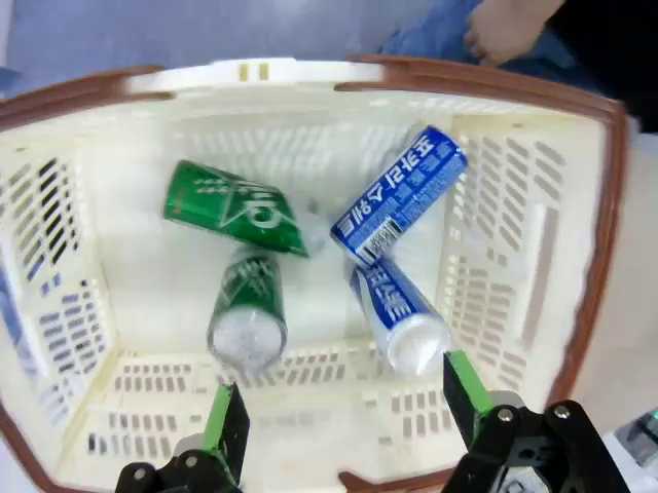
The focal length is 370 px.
If you measured from the camera, would the spot at pixel (386, 198) or the spot at pixel (352, 66) be closer?
Answer:
the spot at pixel (352, 66)
Please tell me the depth of the spot at pixel (204, 139) as seen from the camera. Answer in mm.
Answer:
around 302 mm
Tell me how far into the scene the spot at pixel (72, 181) sits, measured from the camera. Answer in mm.
Answer:
around 277 mm
Is the spot at pixel (17, 265) nearer to the camera than the spot at pixel (516, 325), or the other way round?
Answer:
the spot at pixel (17, 265)
distance the spot at pixel (115, 136) and the spot at pixel (386, 198)
Answer in mm.
Answer:
around 248 mm
For the log: distance between the spot at pixel (516, 325) and the spot at pixel (17, 265) (mm)?
Answer:
around 373 mm
quick q: the spot at pixel (115, 136) under 400 mm from the cam?
Answer:
yep
Please estimate how far the spot at pixel (204, 139) lies from the spot at pixel (72, 181). Answer in mm.
Answer:
around 128 mm
